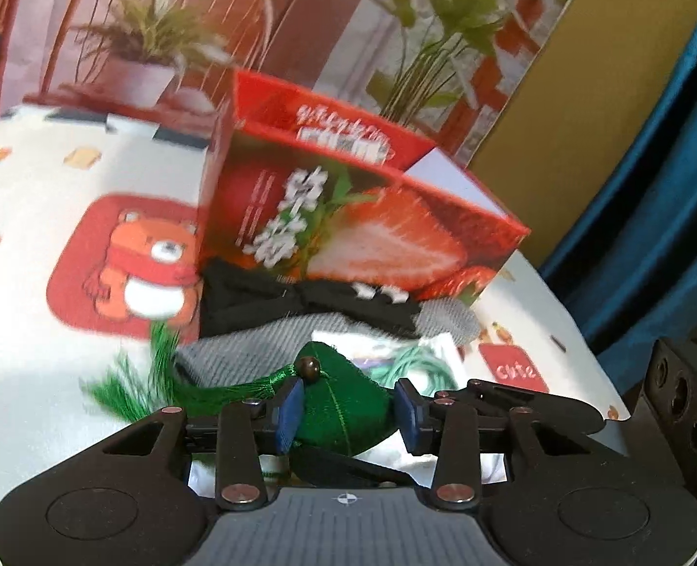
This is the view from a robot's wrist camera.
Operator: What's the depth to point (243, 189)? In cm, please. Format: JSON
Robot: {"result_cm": 23.2}
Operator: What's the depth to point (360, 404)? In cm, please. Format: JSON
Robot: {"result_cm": 13.4}
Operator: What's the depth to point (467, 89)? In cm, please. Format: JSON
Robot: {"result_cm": 63.8}
